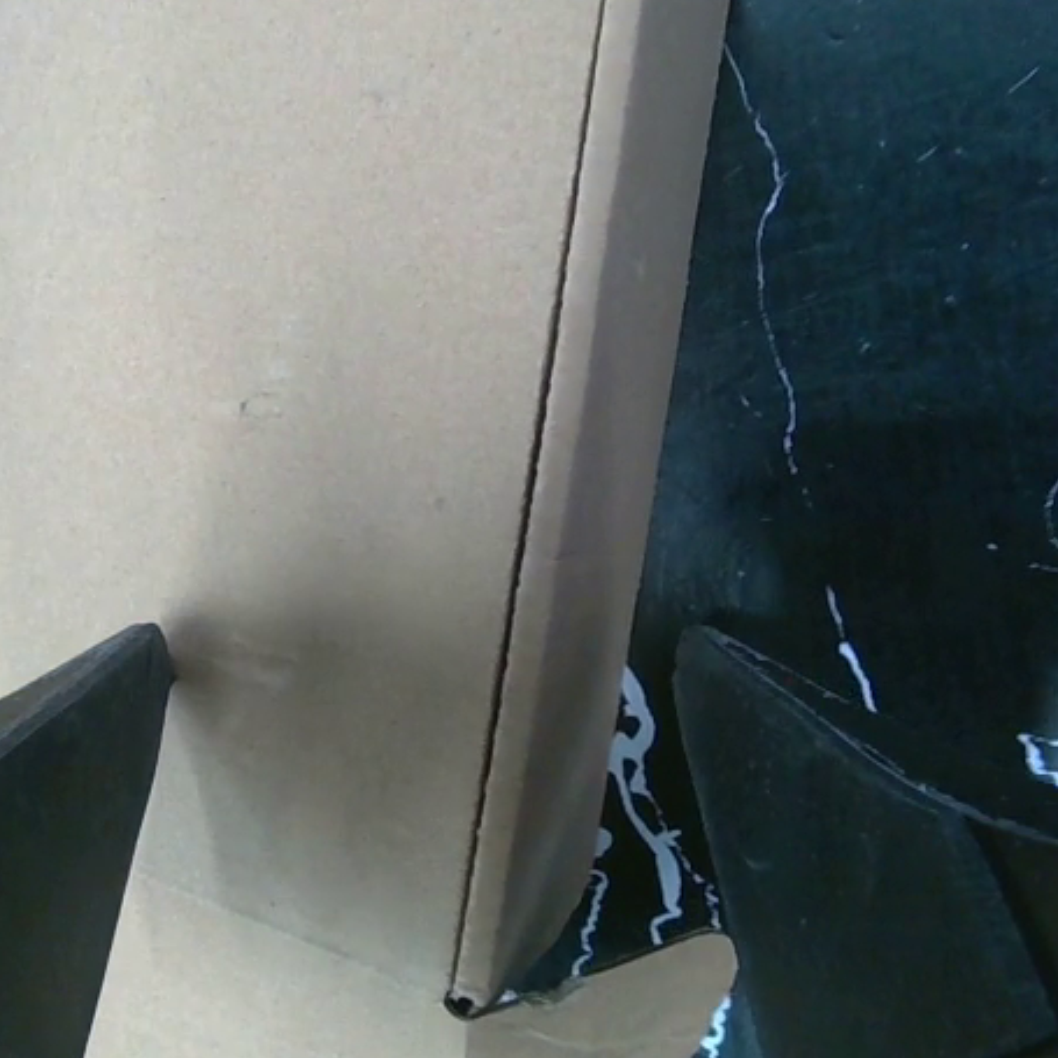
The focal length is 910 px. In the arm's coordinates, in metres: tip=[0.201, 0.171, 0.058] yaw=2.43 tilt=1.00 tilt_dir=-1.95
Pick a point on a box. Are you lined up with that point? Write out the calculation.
Box: pixel (226, 303)
Going straight down, the gripper lands at: (419, 651)
Offset right in the image: about -0.024 m
Offset up in the image: about 0.056 m
Image right, in the arm's axes = (cos(yaw), sin(yaw)) = (cos(2.43), sin(2.43)) = (-0.757, 0.653)
Image up, in the arm's axes = (-sin(yaw), cos(yaw)) = (-0.653, -0.757)
Move = offset right * image right + offset up * image up = -0.024 * (-0.757, 0.653) + 0.056 * (-0.653, -0.757) = (-0.018, -0.058) m
New position = tip + move = (0.201, 0.171) + (-0.018, -0.058) = (0.183, 0.113) m
Distance to move = sqrt((-0.018)^2 + (-0.058)^2) = 0.061 m
Lined up (within 0.02 m)? 0.061 >= 0.02, so no
